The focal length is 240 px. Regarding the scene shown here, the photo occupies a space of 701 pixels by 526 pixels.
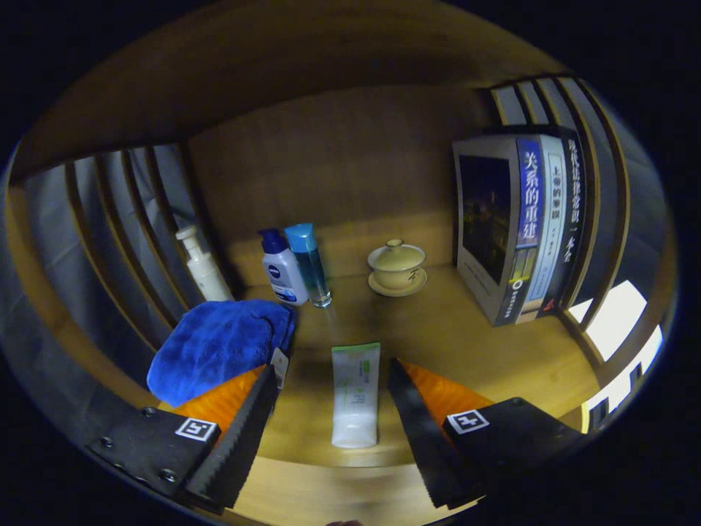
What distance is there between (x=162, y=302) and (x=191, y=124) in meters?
0.317

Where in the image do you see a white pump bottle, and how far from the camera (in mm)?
(202,267), 320 mm

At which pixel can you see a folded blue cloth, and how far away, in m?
[217, 347], 0.226 m

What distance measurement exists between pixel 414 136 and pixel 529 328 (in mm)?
360

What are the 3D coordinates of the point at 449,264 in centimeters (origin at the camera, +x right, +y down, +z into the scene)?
(18.9, 0.2, 43.0)

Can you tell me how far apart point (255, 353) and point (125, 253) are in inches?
8.71

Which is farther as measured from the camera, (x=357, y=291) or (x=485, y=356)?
(x=357, y=291)

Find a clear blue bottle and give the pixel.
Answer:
(309, 264)

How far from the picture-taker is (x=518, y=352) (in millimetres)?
215

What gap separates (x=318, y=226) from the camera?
413 mm

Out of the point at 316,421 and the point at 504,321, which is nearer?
the point at 316,421

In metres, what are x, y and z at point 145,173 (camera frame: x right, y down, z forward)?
(-0.306, -0.165, 0.239)

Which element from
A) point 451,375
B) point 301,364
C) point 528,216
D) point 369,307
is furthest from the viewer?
point 369,307

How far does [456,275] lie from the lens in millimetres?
393

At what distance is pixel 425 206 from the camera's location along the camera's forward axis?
0.385 metres

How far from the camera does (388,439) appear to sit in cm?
16.0

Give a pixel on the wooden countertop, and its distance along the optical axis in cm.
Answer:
[462, 343], 25.4 cm

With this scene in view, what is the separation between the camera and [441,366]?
9.13 inches

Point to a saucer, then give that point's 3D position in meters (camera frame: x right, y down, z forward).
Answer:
(396, 291), at (0.070, 0.050, 0.359)

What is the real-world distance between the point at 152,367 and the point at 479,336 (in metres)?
0.412

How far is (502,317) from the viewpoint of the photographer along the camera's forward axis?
25.0cm

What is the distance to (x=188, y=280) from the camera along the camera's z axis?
0.317 metres
